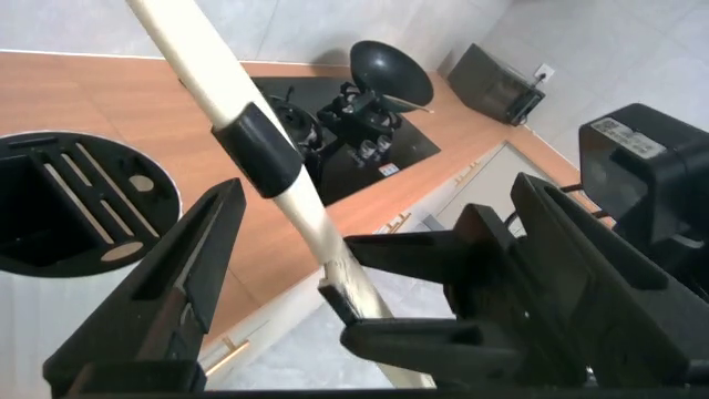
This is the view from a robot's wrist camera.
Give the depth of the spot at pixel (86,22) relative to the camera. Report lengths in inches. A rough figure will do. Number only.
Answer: 24
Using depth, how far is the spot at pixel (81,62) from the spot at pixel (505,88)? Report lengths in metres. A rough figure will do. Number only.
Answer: 1.74
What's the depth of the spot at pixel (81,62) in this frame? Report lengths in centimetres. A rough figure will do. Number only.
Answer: 63
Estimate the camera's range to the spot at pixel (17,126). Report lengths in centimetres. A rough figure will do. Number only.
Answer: 48
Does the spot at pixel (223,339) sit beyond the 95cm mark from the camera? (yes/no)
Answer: no
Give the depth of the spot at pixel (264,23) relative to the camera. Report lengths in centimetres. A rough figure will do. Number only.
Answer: 86
